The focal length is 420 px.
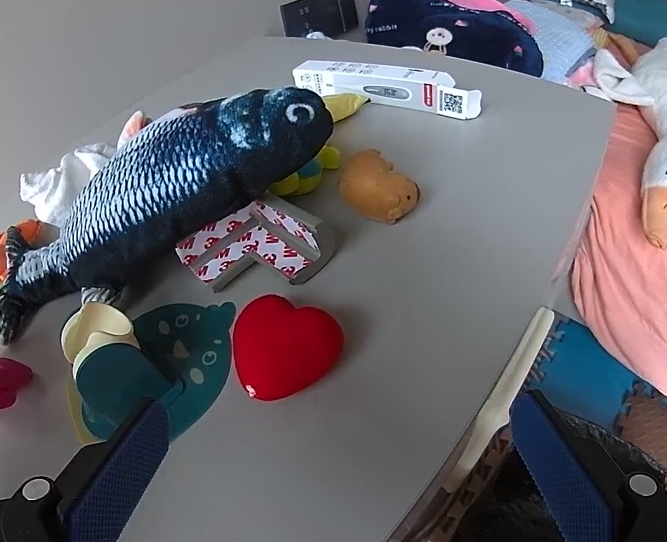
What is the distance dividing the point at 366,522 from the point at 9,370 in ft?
0.67

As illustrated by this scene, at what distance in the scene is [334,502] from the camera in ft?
0.46

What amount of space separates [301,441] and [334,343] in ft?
0.14

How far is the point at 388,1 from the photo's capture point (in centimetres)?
59.0

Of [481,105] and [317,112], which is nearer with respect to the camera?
[317,112]

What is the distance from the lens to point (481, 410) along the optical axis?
0.527 ft

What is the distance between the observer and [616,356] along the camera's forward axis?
793mm

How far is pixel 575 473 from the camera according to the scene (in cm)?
6.9

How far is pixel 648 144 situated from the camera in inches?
26.79

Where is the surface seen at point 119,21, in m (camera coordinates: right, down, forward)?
(-0.257, -0.301, 0.384)

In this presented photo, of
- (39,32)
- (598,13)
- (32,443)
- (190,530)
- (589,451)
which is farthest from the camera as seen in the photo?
(598,13)

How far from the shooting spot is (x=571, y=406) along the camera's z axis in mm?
830

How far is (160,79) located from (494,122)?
414 mm

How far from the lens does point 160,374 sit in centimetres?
17.0

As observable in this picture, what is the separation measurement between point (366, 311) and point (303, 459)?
0.07 metres

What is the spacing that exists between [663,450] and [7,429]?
1140 mm

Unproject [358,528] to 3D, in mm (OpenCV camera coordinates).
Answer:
(9, 94, 132)

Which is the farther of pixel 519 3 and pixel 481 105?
pixel 519 3

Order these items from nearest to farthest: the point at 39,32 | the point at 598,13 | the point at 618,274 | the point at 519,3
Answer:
the point at 39,32
the point at 618,274
the point at 519,3
the point at 598,13

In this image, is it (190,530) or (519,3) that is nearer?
(190,530)

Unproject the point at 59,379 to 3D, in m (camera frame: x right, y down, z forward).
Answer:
(-0.155, 0.060, 0.192)

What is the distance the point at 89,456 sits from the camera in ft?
0.24

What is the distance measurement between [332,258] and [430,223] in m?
0.06
